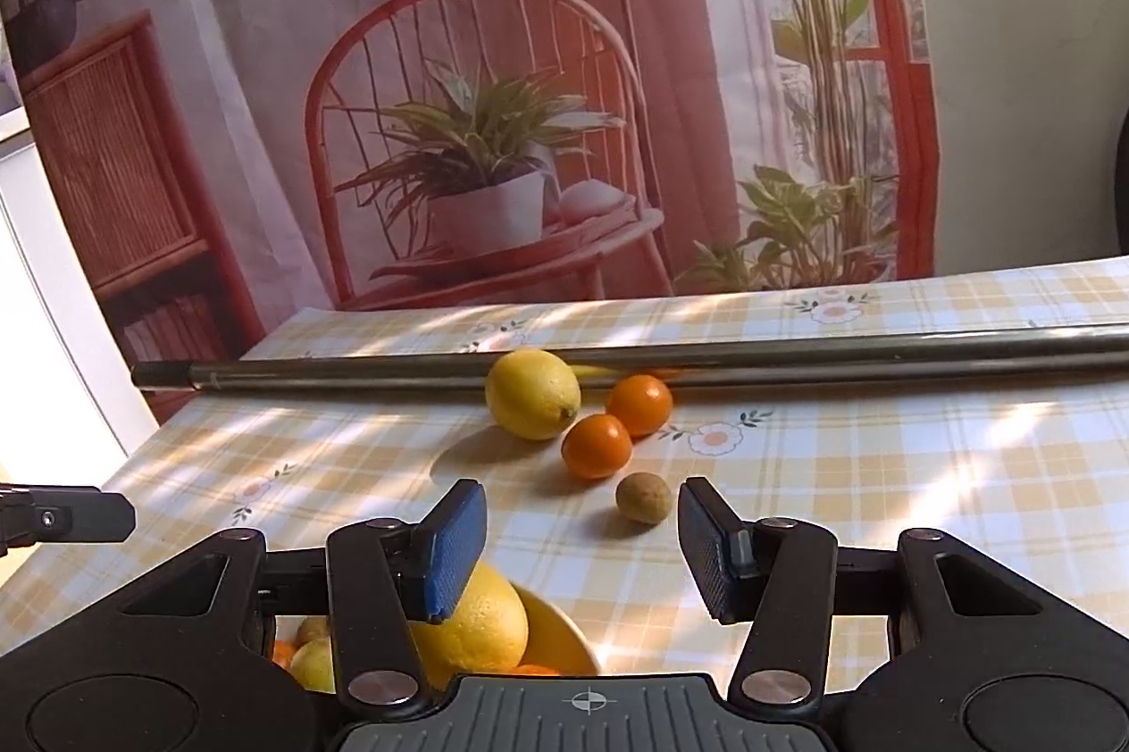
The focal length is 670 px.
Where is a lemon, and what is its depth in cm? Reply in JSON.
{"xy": [530, 390], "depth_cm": 39.7}
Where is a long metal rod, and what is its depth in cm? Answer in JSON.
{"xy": [221, 379], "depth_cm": 58.0}
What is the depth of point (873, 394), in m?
0.378
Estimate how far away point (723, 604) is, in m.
0.100
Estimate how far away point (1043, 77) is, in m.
1.078
